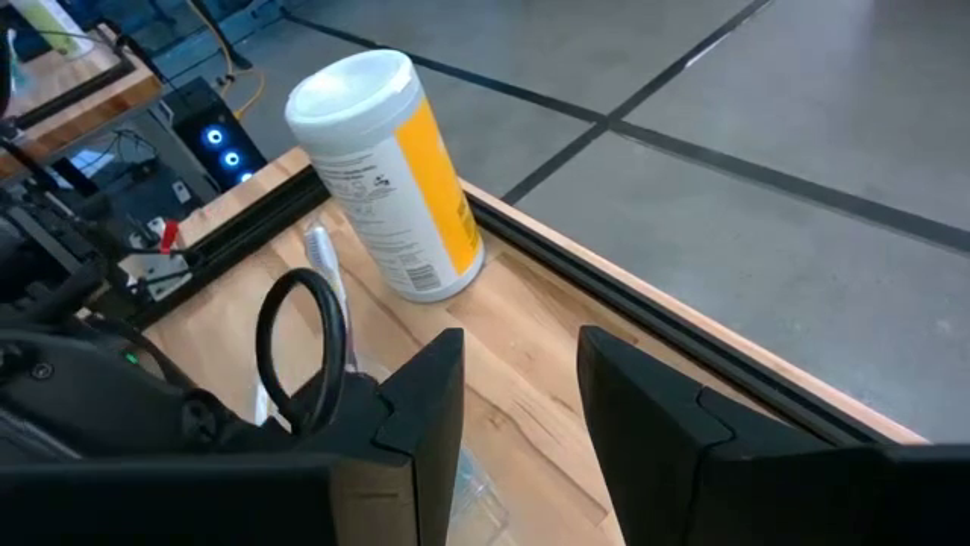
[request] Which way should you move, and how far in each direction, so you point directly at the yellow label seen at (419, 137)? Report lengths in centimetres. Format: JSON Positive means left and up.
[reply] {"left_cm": 6.0, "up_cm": 1.7}
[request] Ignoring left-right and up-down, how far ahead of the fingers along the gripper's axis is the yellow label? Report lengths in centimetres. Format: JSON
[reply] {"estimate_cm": 29.4}
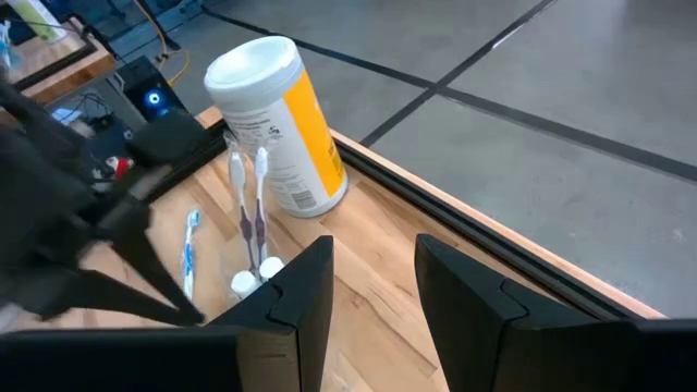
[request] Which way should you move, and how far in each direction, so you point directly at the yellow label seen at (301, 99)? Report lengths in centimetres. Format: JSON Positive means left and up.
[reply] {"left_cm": 6.0, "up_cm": 1.6}
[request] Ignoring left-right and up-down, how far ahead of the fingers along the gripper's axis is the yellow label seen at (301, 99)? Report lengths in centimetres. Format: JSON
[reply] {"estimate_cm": 29.4}
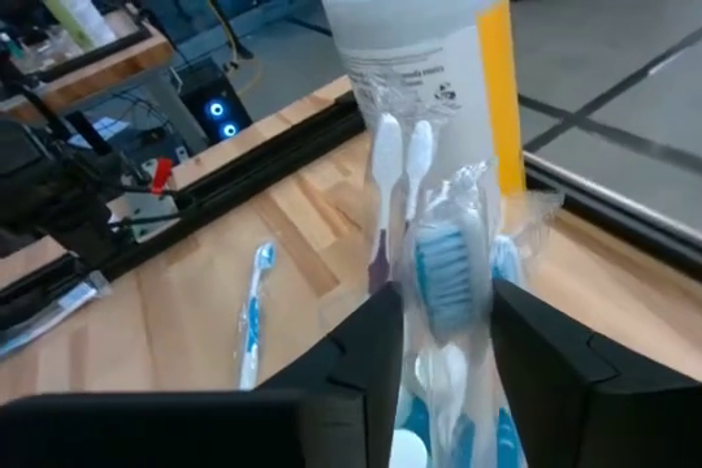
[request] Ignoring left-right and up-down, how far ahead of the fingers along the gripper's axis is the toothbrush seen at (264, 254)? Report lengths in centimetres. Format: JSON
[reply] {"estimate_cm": 27.5}
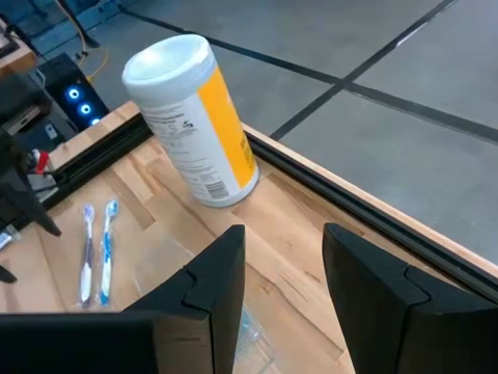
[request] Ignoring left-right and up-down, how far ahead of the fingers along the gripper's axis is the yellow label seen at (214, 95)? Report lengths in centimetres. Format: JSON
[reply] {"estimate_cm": 29.3}
